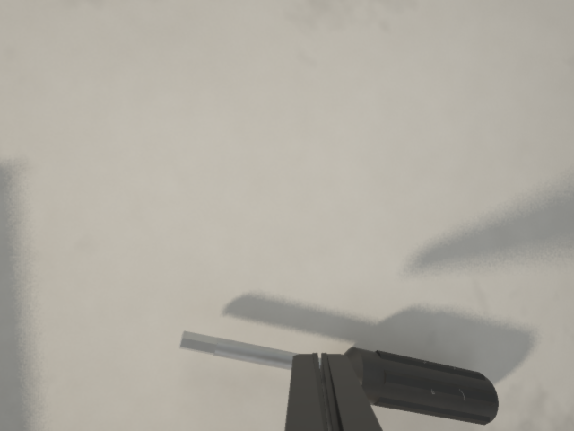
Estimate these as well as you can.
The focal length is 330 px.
I'd like the distance from the camera to the spot at pixel <154, 250>.
1) 4.7 centimetres
2) 1.0 centimetres
3) 2.2 centimetres
4) 10.1 centimetres
4)
how far away is the screwdriver located at <382, 378> from the camera in this shot
1) 5.0 centimetres
2) 10.0 centimetres
3) 2.5 centimetres
2)
distance camera the spot at pixel <565, 359>
1) 35.6 centimetres
2) 13.4 centimetres
3) 21.9 centimetres
2)
What's the depth to the spot at pixel <46, 13>?
1) 9.6 centimetres
2) 3.9 centimetres
3) 6.1 centimetres
1)
How far off is the spot at pixel <288, 134> from whoever took this picture?
1) 11.1 centimetres
2) 24.4 centimetres
3) 53.6 centimetres
1)
From the spot at pixel <472, 319>, how far is the screwdriver located at <382, 378>?
1) 3.1 centimetres
2) 4.9 centimetres
2)
